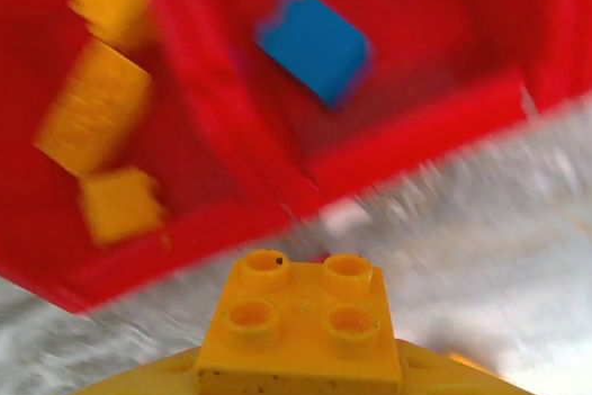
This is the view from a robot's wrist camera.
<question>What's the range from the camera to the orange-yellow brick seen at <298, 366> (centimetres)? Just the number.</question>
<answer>6.3</answer>
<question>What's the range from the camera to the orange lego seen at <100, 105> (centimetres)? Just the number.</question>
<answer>22.0</answer>
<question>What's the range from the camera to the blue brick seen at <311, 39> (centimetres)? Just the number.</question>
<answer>18.9</answer>
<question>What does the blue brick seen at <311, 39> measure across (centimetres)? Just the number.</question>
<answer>3.1</answer>
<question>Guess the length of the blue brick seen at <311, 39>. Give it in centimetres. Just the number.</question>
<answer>4.4</answer>
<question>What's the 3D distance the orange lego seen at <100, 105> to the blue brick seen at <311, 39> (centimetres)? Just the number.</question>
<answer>11.0</answer>
